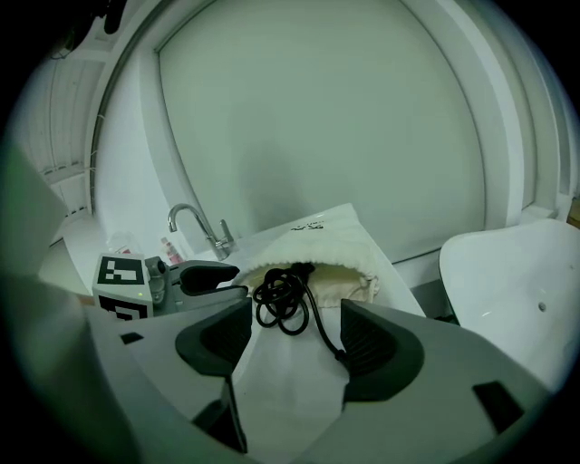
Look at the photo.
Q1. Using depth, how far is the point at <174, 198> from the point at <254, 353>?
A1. Around 79.0 cm.

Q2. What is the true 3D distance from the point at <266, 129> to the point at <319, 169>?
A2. Around 27.5 cm.

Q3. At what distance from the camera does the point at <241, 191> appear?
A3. Around 61.2 cm.

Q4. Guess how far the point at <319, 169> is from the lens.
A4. Around 50.5 cm.

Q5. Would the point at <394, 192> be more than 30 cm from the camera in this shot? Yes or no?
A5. Yes.

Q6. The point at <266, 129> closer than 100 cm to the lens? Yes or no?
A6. Yes.

